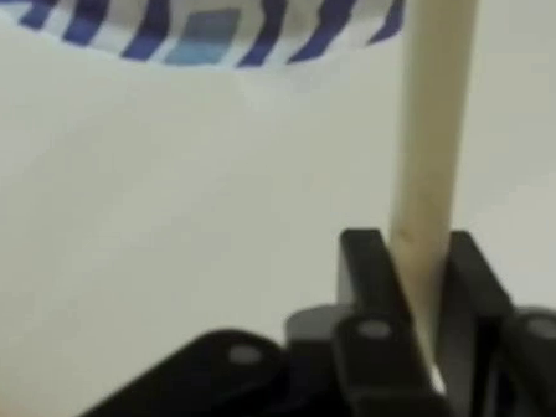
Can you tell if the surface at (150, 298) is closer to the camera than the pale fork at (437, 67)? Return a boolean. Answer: False
